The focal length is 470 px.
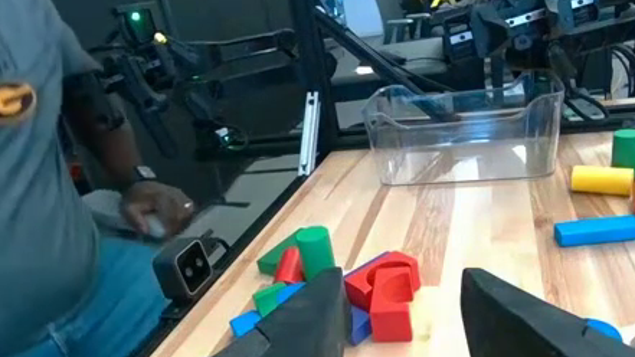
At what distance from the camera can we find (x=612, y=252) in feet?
1.293

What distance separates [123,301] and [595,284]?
62.0 cm

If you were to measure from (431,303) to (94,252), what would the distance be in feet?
1.681

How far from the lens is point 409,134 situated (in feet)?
1.958

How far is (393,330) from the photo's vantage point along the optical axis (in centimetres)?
34.6

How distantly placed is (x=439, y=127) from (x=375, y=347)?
31.8 centimetres

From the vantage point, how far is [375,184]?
2.137ft

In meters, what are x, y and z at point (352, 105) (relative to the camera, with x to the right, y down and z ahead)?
(0.066, -0.132, 0.870)

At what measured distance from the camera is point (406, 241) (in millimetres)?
491

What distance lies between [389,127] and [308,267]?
25.5 cm

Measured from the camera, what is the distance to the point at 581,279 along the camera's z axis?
14.56 inches

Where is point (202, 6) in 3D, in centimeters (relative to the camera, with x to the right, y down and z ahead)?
(-48.1, -72.8, 210.4)

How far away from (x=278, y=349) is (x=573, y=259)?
1.342 ft

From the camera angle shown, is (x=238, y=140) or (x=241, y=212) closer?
(x=241, y=212)

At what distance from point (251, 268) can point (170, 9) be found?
5.470 ft

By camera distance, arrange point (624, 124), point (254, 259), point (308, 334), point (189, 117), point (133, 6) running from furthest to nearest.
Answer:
1. point (189, 117)
2. point (133, 6)
3. point (624, 124)
4. point (254, 259)
5. point (308, 334)

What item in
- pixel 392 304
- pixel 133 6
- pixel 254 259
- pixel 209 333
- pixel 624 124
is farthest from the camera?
pixel 133 6

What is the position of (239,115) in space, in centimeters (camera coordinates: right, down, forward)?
(-14.7, -12.0, 94.0)

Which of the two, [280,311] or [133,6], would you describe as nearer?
[280,311]

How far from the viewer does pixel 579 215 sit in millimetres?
464

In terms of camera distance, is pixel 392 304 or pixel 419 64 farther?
pixel 419 64

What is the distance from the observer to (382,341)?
352 mm

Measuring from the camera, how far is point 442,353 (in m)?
0.328
